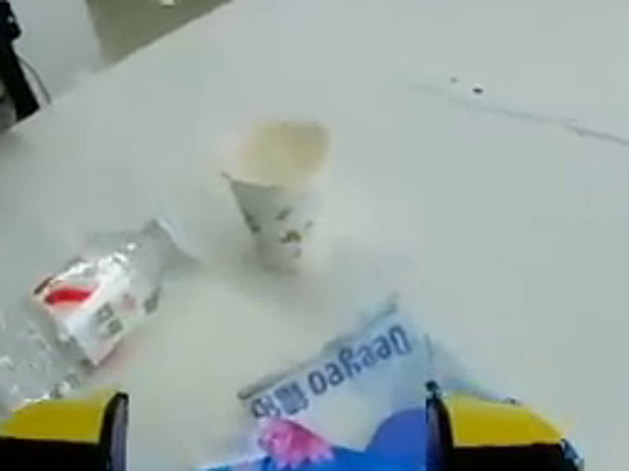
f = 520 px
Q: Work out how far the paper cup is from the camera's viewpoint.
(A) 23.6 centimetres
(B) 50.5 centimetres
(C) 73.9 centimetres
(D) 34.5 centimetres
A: (D) 34.5 centimetres
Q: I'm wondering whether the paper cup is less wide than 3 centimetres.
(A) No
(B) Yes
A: (A) No
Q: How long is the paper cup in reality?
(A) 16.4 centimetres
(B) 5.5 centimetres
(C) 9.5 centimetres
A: (C) 9.5 centimetres
